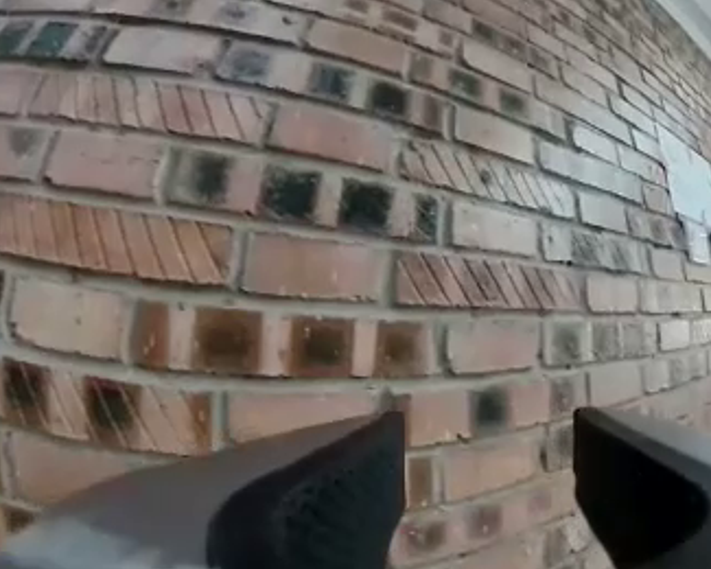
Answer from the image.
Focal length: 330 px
Measured from the camera, is the point at 368,469 farther than the point at 681,3?
(A) No (B) Yes
=> A
Next: the point at 670,447 or the point at 348,152, which is closer to the camera?
(A) the point at 670,447 (B) the point at 348,152
=> A
How far into the scene is the point at 401,355, counting from the camera?
(A) 61.3 centimetres (B) 28.5 centimetres
=> B
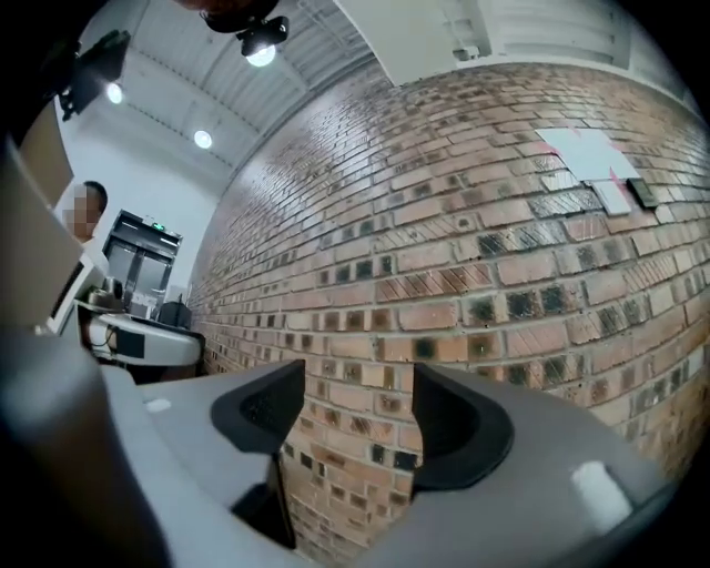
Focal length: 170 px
Measured from the camera, is the point at 291,221 farther than the point at 255,235?
(A) Yes (B) No
=> B
Next: the point at 418,303 or the point at 455,362, which is closer to the camera?
(A) the point at 455,362 (B) the point at 418,303
=> A
How far into the scene is the point at 473,355, counting from the camera?
(A) 50.6 centimetres (B) 24.1 centimetres
=> B
